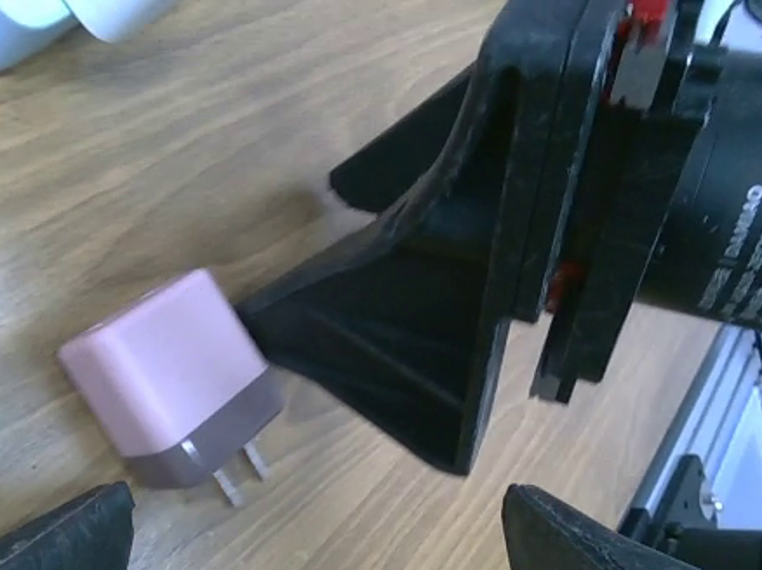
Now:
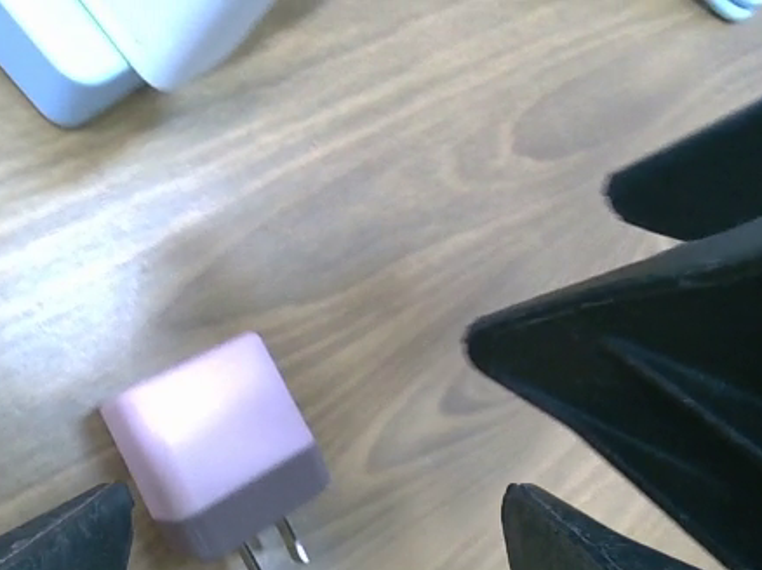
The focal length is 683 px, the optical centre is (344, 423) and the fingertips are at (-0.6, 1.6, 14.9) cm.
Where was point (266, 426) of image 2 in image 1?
[226, 357]
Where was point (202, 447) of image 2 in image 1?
[165, 386]
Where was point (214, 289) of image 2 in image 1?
[143, 247]
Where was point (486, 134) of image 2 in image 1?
[374, 111]
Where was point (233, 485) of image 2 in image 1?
[197, 421]
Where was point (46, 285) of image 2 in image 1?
out of view
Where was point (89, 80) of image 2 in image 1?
[30, 23]
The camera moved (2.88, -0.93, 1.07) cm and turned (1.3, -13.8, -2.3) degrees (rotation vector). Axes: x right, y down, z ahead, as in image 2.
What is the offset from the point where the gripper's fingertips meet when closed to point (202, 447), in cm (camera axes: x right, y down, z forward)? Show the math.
Same point in image 1: (165, 386)
Lens distortion: small
With the camera's turn undone = (165, 386) rotated by (-1.3, 13.8, 2.3) degrees = (335, 399)
Shift in x = 335 - 202 = 133 px
Pixels from centre = 335 - 344 = -9 px
Depth = (focal length · move right - pixels from centre · move ahead) / shift = (683 · 2.88 - (-9) · 1.07) / 133 = (1967.04 - (-9.63)) / 133 = 1976.67 / 133 = 14.9 cm
Right of the camera = (x - centre x) · depth / focal length = (202 - 344) · 14.9 / 683 = -3.1 cm
Down from the camera = (y - centre y) · depth / focal length = (447 - 423) · 14.9 / 683 = 0.5 cm
Offset = (right, down, depth) - fingertips = (-3.1, 0.5, 14.9) - (-0.6, 1.6, 14.9) = (-2.5, -1.1, 0.0) cm
Would closing now pinch that exact spot? maybe
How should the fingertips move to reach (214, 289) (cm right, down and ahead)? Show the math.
Same point in image 1: (143, 247)
Lens distortion: small
With the camera's turn undone = (143, 247) rotated by (-1.3, 13.8, 2.3) degrees = (320, 266)
Shift in x = 320 - 214 = 106 px
Pixels from centre = 320 - 344 = -24 px
Depth = (focal length · move right - pixels from centre · move ahead) / shift = (683 · 2.88 - (-24) · 1.07) / 106 = (1967.04 - (-25.68)) / 106 = 1992.72 / 106 = 18.8 cm
Right of the camera = (x - centre x) · depth / focal length = (214 - 344) · 18.8 / 683 = -3.6 cm
Down from the camera = (y - centre y) · depth / focal length = (289 - 423) · 18.8 / 683 = -3.7 cm
Offset = (right, down, depth) - fingertips = (-3.6, -3.7, 18.8) - (-0.6, 1.6, 14.9) = (-3.0, -5.3, 3.9) cm
Would closing now pinch that exact spot? no
